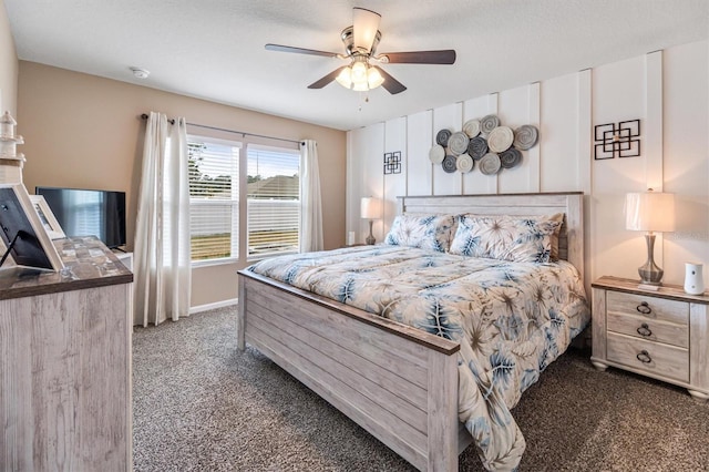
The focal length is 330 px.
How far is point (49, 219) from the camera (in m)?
1.724
